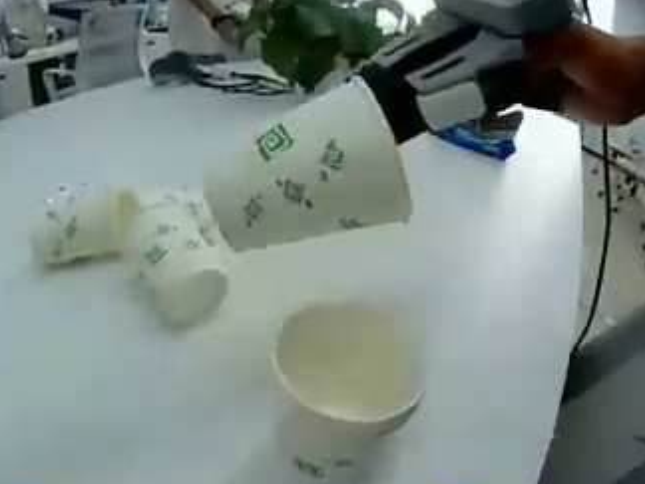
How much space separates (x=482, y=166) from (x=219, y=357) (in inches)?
25.65

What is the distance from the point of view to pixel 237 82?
3.584ft

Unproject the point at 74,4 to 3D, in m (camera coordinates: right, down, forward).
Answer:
(-2.828, -3.129, 3.997)

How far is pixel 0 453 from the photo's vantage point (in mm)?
187

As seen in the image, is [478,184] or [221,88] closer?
[478,184]

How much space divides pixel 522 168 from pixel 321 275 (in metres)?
0.634

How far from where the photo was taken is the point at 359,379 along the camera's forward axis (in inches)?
8.11

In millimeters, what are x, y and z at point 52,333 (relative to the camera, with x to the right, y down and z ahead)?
(-216, 69, 284)

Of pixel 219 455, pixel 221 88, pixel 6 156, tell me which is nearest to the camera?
pixel 219 455

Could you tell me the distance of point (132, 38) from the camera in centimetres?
213.9

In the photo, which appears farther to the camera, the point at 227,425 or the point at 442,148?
the point at 442,148

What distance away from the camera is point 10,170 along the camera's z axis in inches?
21.54

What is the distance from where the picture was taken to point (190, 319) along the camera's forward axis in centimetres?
31.9

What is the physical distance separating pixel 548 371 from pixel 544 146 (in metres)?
0.926

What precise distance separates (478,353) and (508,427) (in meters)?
0.076

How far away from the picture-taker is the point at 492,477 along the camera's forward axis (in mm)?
239

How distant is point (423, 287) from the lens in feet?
1.330

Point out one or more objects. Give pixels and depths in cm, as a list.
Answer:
- upright paper cup [343, 383]: 20.5 cm
- potted plant [317, 24]: 74.1 cm
